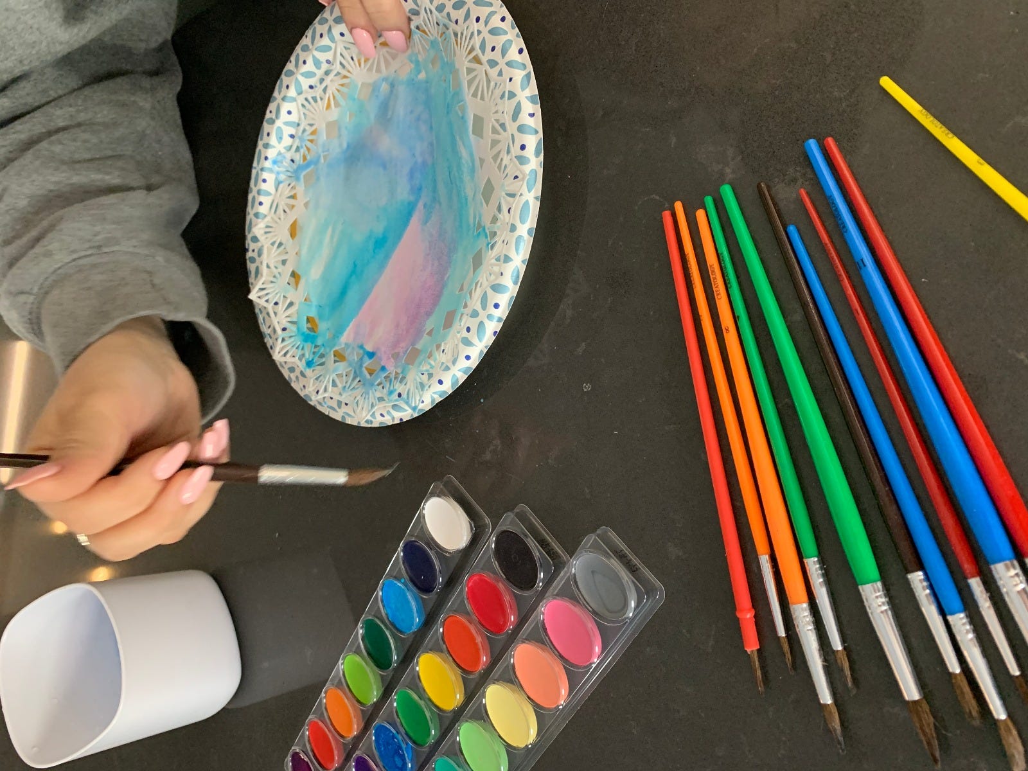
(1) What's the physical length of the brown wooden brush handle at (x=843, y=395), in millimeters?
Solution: 140
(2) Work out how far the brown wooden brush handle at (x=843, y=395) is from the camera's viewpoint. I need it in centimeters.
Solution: 30
